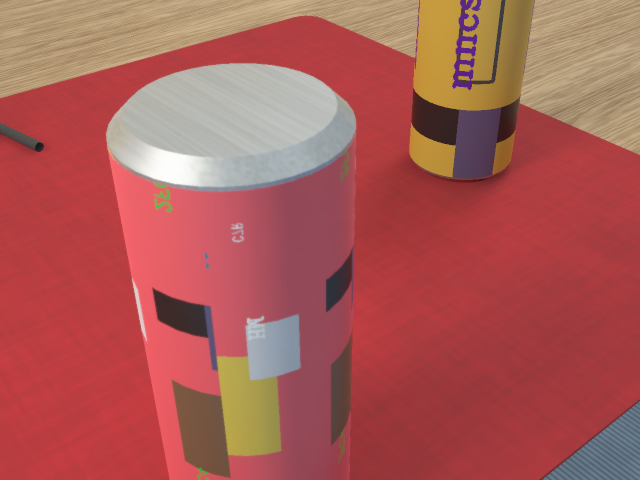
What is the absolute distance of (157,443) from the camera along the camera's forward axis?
0.859 ft

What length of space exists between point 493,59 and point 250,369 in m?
0.232

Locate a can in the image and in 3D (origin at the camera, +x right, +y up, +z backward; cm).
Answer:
(242,267), at (-1.6, -0.6, -15.7)

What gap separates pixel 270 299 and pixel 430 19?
232 millimetres

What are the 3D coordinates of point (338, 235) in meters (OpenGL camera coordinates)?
(0.004, 0.001, -0.168)

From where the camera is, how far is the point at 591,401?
0.275m

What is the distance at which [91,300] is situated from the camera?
32.3 cm

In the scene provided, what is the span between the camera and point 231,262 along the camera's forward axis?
0.513 feet

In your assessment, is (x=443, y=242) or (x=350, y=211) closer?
(x=350, y=211)

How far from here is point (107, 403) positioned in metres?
0.277

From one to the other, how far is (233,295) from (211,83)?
0.160 feet

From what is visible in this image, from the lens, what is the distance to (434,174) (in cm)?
39.5

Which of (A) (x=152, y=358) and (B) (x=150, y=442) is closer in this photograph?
(A) (x=152, y=358)

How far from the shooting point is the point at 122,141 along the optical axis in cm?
15.6

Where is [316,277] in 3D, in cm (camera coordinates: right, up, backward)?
(-0.1, -0.8, -16.7)

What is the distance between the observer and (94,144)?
1.422 feet

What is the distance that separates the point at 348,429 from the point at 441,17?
8.23 inches

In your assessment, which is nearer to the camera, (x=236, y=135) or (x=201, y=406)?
(x=236, y=135)
